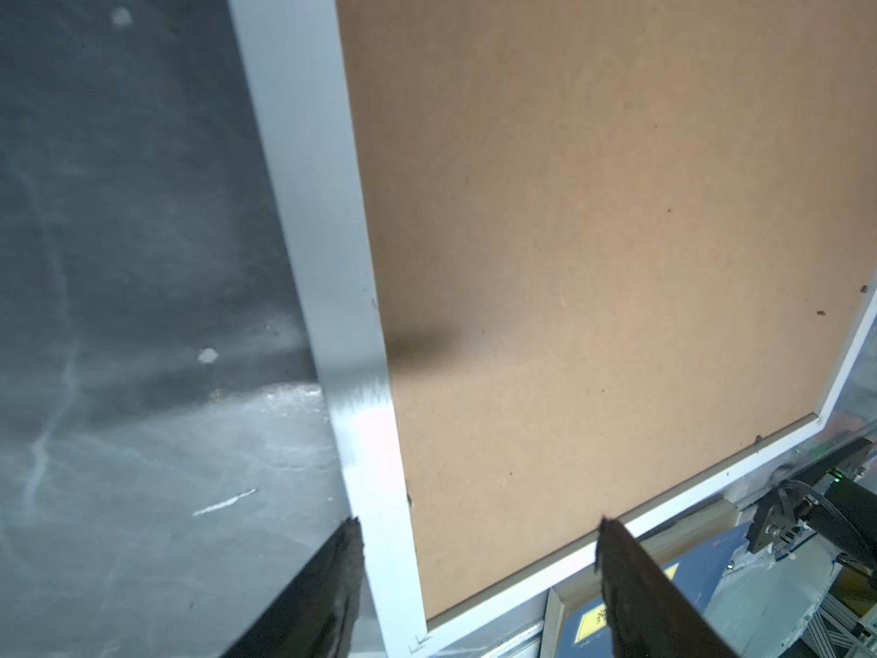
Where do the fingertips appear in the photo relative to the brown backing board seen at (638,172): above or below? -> below
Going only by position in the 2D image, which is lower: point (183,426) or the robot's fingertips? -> the robot's fingertips
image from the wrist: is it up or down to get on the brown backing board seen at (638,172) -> up
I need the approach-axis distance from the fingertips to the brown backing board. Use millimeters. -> 71 mm
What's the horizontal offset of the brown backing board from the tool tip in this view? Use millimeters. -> 53 mm to the right
